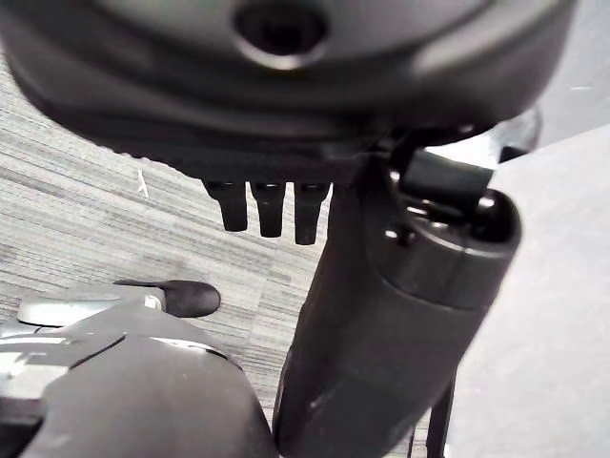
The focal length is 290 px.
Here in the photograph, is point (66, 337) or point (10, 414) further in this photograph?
point (66, 337)

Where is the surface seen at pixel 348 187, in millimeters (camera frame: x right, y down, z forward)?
(10, -12, 68)

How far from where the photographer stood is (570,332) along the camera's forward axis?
1.989ft

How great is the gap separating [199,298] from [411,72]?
22.40 inches

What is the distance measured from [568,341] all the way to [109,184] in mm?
983

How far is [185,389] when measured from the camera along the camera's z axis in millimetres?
119

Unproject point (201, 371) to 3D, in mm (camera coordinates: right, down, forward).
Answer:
(-49, 62, 135)

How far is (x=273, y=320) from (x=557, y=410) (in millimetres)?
623

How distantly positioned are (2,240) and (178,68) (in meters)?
0.658

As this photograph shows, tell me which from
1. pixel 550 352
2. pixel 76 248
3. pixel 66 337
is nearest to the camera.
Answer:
pixel 66 337

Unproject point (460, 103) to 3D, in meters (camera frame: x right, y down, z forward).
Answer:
(0.024, -0.021, 0.045)

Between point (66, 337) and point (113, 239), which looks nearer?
point (66, 337)

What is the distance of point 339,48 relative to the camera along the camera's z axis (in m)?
0.039

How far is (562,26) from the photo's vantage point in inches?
1.59

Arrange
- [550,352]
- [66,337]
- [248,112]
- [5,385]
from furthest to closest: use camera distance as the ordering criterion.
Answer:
[550,352]
[66,337]
[5,385]
[248,112]

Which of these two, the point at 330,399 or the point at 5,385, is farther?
the point at 5,385

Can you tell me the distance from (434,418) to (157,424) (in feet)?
2.790

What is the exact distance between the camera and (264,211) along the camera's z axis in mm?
165

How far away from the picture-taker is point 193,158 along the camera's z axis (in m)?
0.059

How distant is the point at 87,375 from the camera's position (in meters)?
0.121

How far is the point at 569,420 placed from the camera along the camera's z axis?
0.564 meters

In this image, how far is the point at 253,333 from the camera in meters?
0.642
